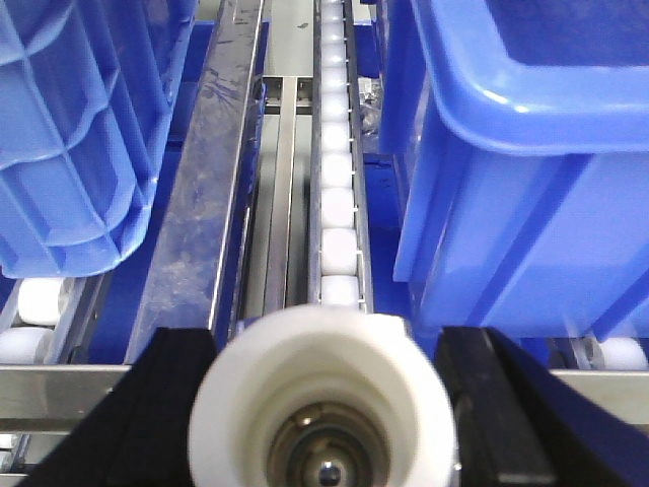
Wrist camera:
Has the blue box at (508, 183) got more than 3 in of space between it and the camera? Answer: yes
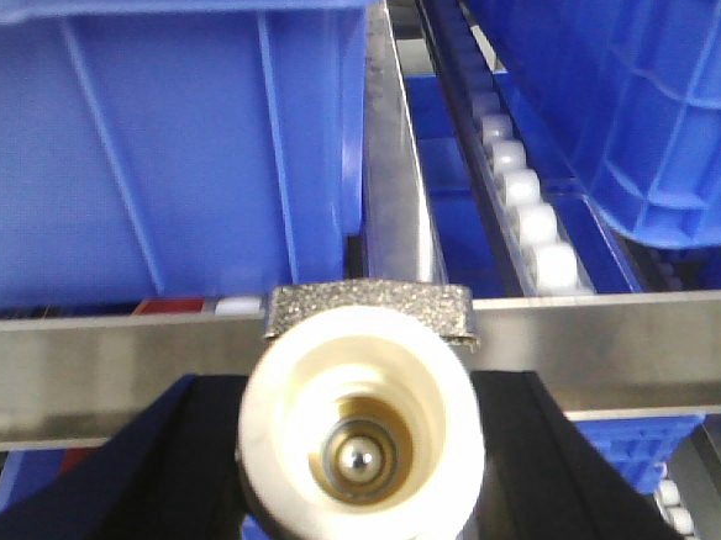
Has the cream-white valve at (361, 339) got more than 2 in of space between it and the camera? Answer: yes
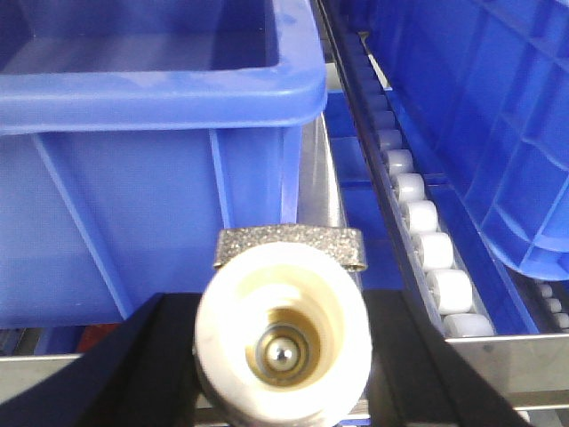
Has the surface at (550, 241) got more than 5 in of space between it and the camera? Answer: yes
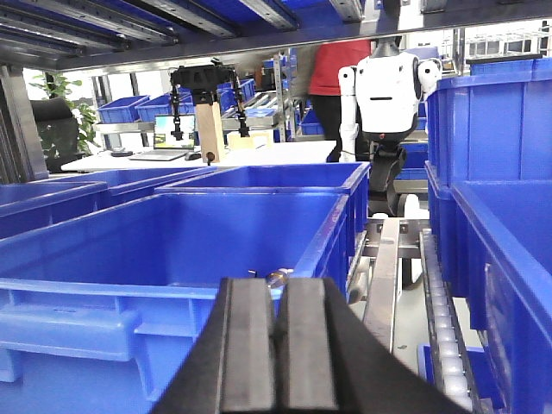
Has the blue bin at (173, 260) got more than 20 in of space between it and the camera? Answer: yes
